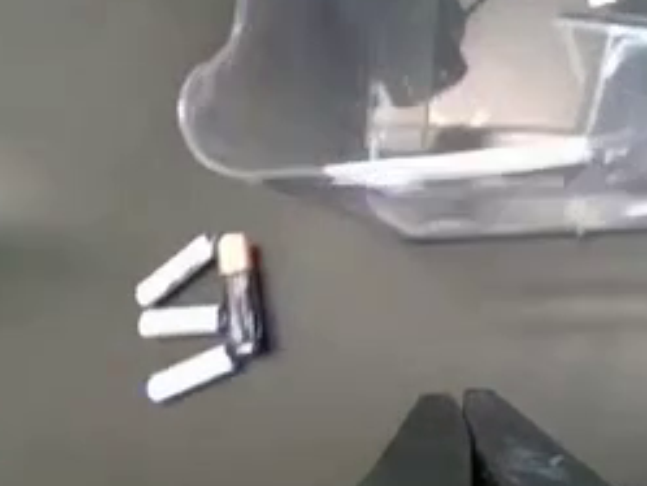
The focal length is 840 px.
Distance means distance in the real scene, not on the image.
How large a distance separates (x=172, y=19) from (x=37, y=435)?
8.31 inches

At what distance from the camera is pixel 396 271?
0.332 meters

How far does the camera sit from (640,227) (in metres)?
0.291

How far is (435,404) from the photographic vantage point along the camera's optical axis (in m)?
0.100

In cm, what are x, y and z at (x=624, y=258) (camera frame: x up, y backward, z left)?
(-0.6, -29.1, -10.6)

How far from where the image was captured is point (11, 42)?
1.593 feet

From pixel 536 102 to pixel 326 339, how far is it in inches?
4.85

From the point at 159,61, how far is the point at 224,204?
0.300 feet

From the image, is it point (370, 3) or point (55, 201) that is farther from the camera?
point (55, 201)

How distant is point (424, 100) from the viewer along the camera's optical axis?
346 mm

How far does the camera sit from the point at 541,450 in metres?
0.086

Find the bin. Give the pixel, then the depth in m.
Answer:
[487, 50], 0.339 m

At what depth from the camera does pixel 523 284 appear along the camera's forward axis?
30.6 centimetres

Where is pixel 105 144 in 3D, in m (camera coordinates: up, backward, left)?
(0.048, -0.429, 0.107)

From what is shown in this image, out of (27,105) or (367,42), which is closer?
(367,42)

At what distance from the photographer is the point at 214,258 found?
0.374 meters

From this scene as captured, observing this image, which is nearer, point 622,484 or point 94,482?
point 622,484
